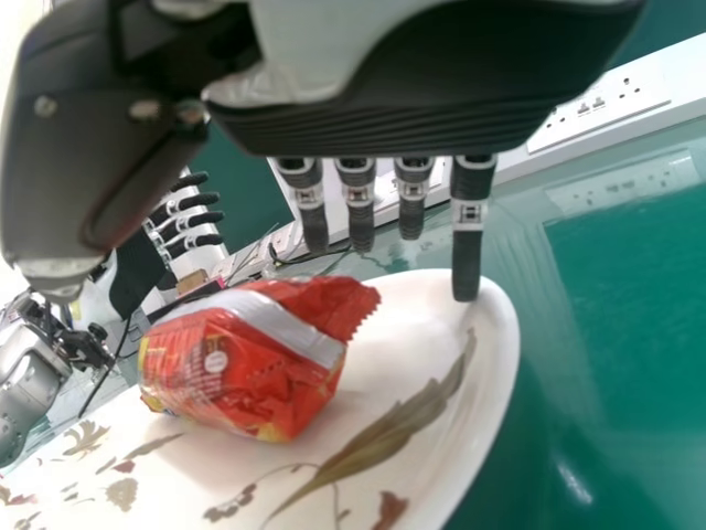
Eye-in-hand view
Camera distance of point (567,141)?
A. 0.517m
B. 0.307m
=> A. 0.517m
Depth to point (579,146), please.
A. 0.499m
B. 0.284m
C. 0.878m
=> A. 0.499m
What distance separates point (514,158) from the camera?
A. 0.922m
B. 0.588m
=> B. 0.588m
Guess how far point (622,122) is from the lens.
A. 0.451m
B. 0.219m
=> A. 0.451m
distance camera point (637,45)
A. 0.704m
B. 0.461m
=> B. 0.461m
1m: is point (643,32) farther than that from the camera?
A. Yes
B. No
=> B. No
